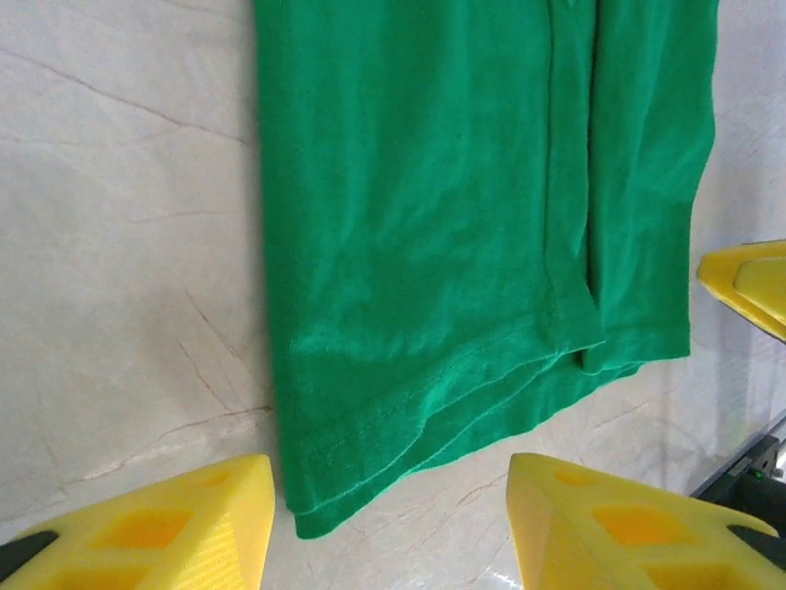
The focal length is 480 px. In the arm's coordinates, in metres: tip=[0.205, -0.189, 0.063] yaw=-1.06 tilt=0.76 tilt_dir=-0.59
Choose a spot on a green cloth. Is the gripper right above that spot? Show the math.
Green cloth: pixel (482, 166)
Going straight down, the gripper lands at: (291, 421)
Error right in the picture ≈ 0.071 m
Error up in the picture ≈ 0.067 m
Picture right, in the arm's axes = (cos(yaw), sin(yaw)) = (cos(-1.06), sin(-1.06)) = (0.489, -0.872)
Picture up, in the arm's axes = (-sin(yaw), cos(yaw)) = (0.872, 0.489)
Move = error right × picture right + error up × picture up = 0.071 × (0.489, -0.872) + 0.067 × (0.872, 0.489) = (0.093, -0.029) m
New position = tip + move = (0.205, -0.189) + (0.093, -0.029) = (0.298, -0.218) m
Distance to move = √(0.093² + (-0.029)²) = 0.097 m
Lined up (within 0.02 m)? 0.097 ≥ 0.02, so no
